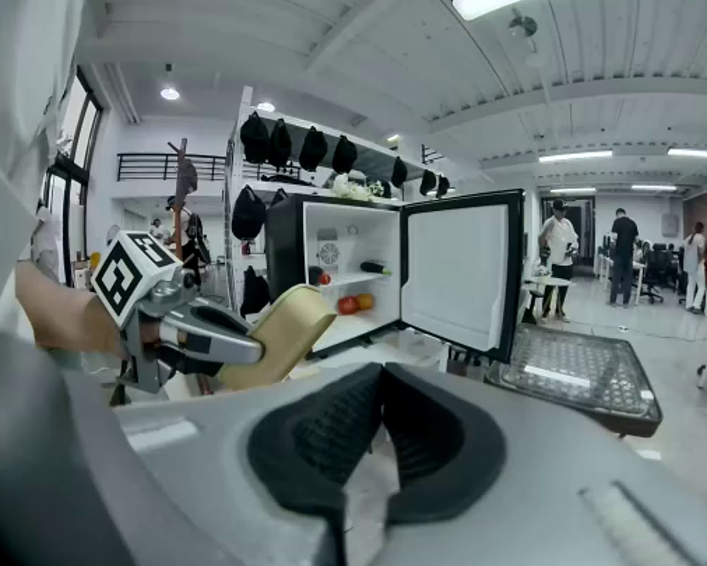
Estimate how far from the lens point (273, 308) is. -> 0.22 m.
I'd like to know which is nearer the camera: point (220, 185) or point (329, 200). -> Point (329, 200).
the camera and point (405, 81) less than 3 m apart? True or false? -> True.
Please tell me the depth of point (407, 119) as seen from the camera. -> 2.22 m.
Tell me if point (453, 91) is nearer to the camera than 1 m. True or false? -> False.
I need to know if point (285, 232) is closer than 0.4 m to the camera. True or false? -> False.
